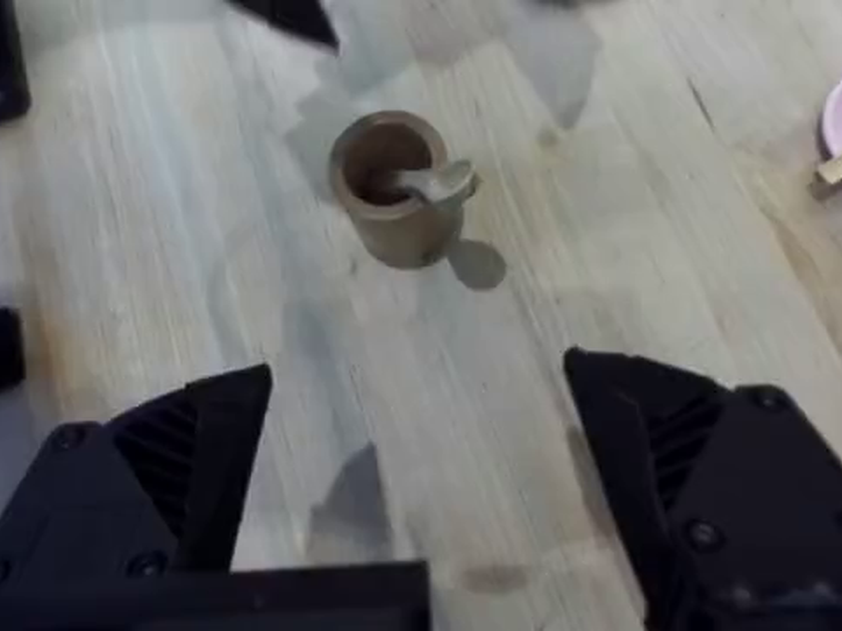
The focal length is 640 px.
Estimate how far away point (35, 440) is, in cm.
35.5
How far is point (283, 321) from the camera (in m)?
0.353
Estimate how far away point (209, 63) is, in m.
0.406
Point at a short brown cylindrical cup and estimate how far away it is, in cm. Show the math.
Pixel: (407, 228)
Edges: (375, 115), (414, 267)
Size in the image = sqrt((414 - 375)**2 + (267 - 115)**2) = 157 px
Actual size ~ 8.2 cm
Distance from the camera = focal length * actual size / size in the image = 640 * 8.2 / 157 = 33.4 cm
